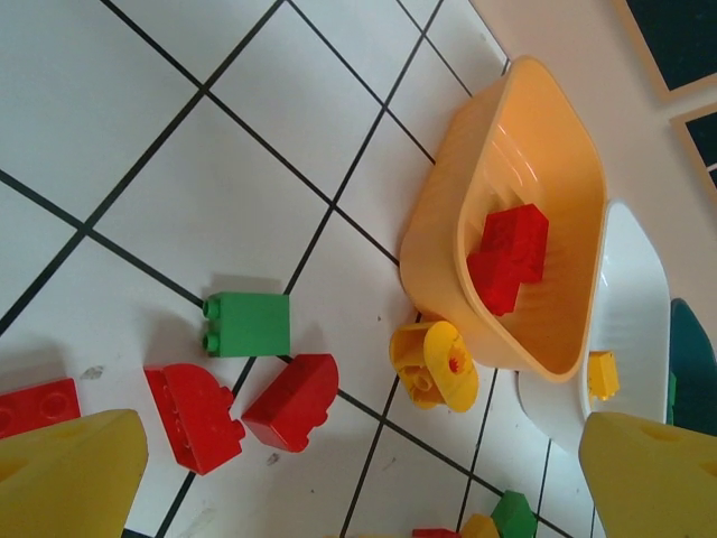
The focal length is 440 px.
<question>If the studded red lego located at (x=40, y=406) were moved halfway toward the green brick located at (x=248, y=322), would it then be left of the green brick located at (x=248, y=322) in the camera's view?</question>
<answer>Yes</answer>
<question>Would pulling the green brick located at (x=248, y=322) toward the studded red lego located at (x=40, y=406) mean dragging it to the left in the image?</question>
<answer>Yes</answer>
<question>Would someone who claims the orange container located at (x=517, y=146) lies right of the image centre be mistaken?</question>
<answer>No</answer>
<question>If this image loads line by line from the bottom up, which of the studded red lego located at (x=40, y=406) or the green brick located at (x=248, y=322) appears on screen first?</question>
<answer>The studded red lego</answer>
